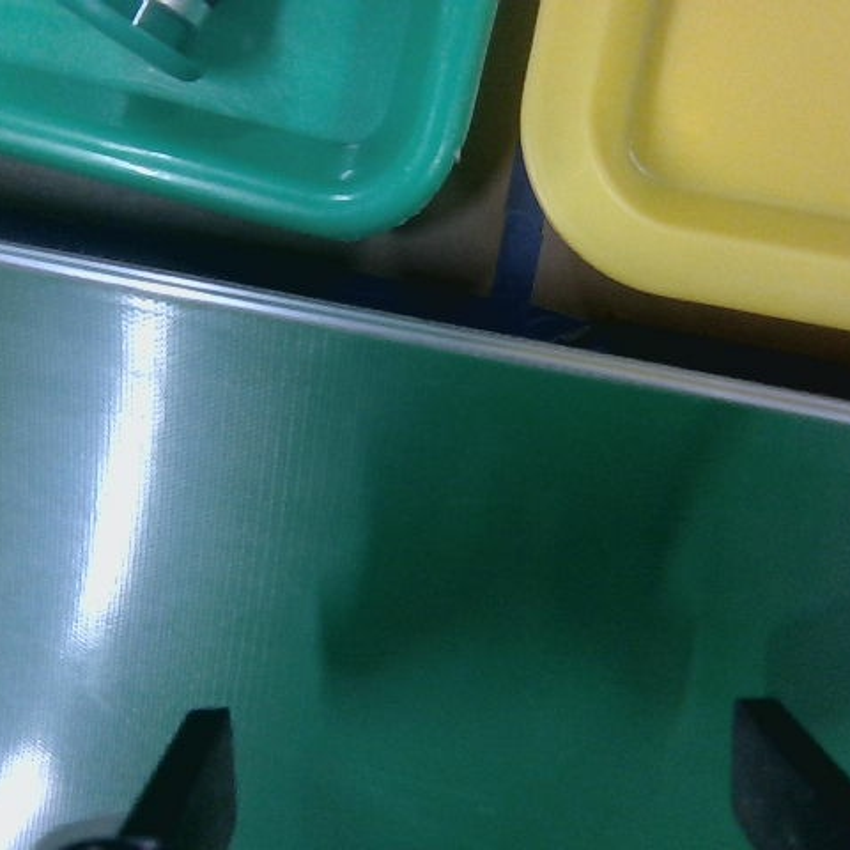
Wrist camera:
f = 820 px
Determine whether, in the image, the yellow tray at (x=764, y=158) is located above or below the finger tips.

above

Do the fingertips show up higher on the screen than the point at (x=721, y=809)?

yes

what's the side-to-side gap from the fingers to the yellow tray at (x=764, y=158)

right by 6.9 cm

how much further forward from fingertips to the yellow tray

4.4 cm

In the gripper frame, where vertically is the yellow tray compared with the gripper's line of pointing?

up by 11.5 cm

